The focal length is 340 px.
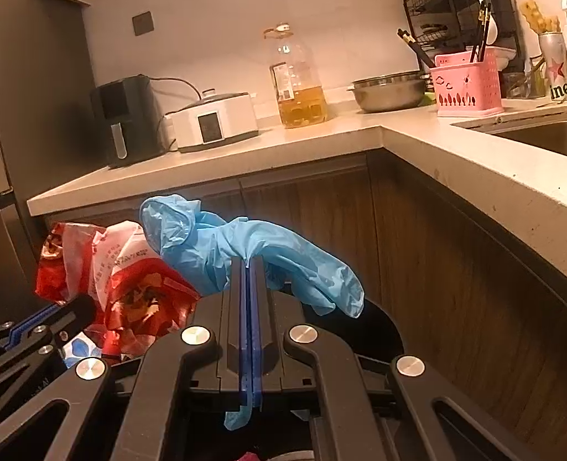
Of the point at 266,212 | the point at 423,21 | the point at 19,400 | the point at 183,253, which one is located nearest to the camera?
the point at 19,400

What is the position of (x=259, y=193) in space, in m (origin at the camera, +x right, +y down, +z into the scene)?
(-0.054, -0.084, 0.778)

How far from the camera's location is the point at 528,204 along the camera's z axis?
8.40 inches

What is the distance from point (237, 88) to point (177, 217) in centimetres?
118.4

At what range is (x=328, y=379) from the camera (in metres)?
0.07

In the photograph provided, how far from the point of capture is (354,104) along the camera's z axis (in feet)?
3.98

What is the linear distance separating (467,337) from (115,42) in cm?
150.2

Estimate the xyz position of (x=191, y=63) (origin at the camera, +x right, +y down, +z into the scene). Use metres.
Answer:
(-0.348, -0.635, 1.167)

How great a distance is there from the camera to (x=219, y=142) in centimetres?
96.9

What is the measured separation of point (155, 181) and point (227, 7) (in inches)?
31.74

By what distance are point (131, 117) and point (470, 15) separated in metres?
1.18

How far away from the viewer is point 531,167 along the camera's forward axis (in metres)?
0.25

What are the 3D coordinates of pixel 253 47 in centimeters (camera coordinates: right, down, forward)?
(-10.3, -67.7, 114.5)

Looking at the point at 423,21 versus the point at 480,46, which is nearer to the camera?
the point at 480,46

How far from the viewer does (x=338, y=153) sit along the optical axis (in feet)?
2.35

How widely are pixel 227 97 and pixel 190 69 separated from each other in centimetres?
36.4

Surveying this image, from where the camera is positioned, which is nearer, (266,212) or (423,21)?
(266,212)

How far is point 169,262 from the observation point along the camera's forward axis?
0.14m

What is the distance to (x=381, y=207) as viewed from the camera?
0.77 meters

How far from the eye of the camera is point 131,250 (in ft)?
0.56

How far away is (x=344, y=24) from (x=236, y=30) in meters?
0.42

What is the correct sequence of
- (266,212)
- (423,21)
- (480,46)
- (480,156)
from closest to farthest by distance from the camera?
1. (480,156)
2. (480,46)
3. (266,212)
4. (423,21)

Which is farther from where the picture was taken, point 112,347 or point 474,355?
point 474,355
